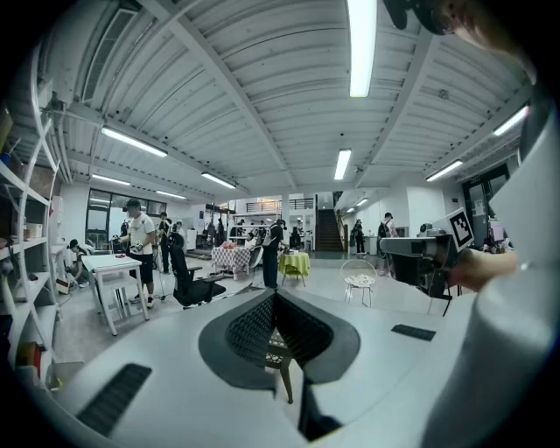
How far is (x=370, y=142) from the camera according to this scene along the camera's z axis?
6.433ft

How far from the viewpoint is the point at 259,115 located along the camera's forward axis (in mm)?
1601

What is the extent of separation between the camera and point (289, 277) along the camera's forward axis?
3.212 meters

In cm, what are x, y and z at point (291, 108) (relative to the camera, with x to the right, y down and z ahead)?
(20.7, -160.9, 150.0)

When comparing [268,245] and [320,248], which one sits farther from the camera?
[320,248]

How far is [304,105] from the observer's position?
1.422 metres

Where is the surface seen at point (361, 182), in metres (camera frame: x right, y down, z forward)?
(2.696, -1.317, 3.688)

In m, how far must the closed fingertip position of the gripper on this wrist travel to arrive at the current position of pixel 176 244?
1.486

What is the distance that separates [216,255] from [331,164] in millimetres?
3664

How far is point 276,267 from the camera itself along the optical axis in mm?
2491

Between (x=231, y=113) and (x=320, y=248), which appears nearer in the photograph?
(x=231, y=113)

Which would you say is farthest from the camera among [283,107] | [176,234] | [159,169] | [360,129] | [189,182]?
[189,182]

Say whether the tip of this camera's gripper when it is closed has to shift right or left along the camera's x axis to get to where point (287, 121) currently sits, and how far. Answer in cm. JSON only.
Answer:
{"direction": "right", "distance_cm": 15.3}

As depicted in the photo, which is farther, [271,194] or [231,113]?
[271,194]

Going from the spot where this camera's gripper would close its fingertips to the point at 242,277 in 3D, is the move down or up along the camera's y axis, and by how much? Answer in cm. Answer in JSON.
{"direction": "down", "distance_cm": 132.0}

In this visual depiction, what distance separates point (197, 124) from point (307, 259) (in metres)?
3.196

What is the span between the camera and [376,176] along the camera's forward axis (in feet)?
10.402

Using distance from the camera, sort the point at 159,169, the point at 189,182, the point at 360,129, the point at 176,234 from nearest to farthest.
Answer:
the point at 176,234 → the point at 360,129 → the point at 159,169 → the point at 189,182

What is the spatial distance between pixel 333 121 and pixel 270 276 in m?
2.883

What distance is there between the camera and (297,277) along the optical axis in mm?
3134

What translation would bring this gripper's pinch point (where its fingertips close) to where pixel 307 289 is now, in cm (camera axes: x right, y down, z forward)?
(61.7, 129.2, 240.2)

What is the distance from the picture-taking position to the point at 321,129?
1879 mm

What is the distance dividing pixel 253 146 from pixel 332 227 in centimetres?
381.2

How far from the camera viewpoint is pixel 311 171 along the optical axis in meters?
3.464

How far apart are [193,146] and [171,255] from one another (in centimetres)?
217.6

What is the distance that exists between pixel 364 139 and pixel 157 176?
537.0 centimetres

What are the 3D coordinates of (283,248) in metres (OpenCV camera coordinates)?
(0.149, 0.530, 2.830)
